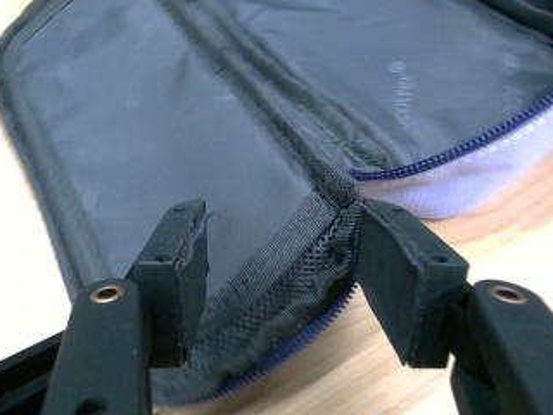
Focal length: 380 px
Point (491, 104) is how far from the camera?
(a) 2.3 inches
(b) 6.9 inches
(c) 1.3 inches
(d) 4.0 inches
b
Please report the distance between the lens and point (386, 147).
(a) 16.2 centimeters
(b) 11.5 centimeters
a
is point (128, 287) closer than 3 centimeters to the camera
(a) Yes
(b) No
b
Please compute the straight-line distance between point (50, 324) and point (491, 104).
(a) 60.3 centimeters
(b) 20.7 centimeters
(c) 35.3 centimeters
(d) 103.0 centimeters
b
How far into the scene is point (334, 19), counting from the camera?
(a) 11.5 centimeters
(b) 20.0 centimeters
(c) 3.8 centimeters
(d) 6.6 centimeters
b
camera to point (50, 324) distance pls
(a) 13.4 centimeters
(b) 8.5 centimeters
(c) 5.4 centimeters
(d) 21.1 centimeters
a
